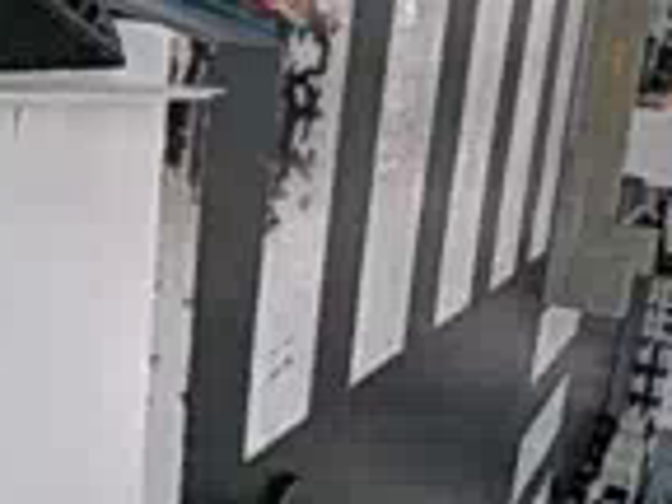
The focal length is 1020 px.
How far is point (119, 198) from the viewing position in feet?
2.107

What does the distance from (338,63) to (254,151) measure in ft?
1.608

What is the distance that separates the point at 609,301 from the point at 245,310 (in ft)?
15.024

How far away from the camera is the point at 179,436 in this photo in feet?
7.817

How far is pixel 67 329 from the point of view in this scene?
0.618 meters

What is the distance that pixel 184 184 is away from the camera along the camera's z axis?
2210mm

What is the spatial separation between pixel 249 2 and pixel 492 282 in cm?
488.4

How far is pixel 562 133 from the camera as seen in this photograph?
6.187 metres

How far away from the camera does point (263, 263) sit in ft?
8.596

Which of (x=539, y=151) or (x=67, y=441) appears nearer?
(x=67, y=441)

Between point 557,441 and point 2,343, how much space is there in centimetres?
881.6

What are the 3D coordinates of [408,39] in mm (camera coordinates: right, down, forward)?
(242, -681, 3321)

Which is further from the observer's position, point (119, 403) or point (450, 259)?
point (450, 259)

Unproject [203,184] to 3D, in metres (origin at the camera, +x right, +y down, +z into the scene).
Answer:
(-0.280, -0.143, 2.279)

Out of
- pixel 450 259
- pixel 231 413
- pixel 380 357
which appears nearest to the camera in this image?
pixel 231 413

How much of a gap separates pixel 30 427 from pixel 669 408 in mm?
15203

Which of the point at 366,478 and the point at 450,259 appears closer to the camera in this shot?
the point at 366,478

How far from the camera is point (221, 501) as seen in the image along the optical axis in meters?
2.660

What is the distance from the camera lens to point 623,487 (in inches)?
397.51

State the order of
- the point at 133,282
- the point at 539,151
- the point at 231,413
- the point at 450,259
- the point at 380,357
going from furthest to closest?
1. the point at 539,151
2. the point at 450,259
3. the point at 380,357
4. the point at 231,413
5. the point at 133,282

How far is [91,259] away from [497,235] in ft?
14.892

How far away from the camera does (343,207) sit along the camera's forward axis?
3073 millimetres

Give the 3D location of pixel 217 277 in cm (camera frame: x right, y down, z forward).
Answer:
(-26.7, 6.3, 240.9)
